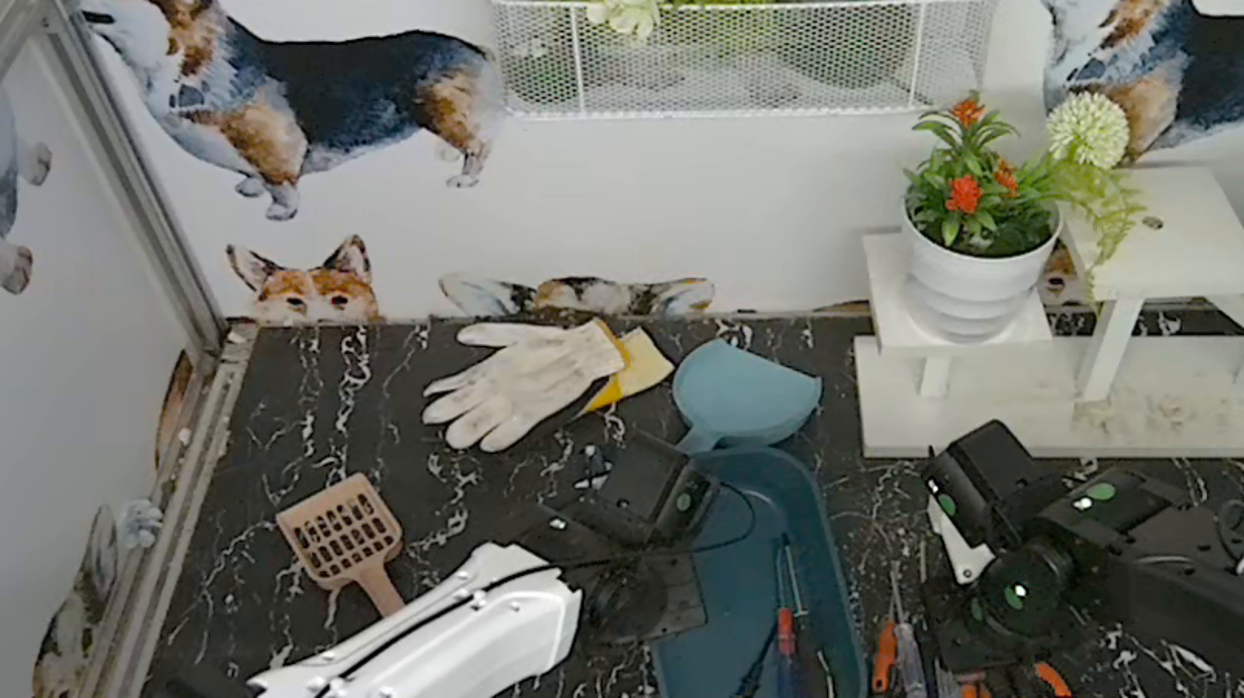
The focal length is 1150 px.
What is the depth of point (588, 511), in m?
0.711
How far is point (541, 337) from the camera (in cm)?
120.2
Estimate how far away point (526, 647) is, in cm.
59.4
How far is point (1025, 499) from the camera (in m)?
0.705
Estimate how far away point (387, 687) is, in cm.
51.4
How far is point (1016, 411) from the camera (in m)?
1.141
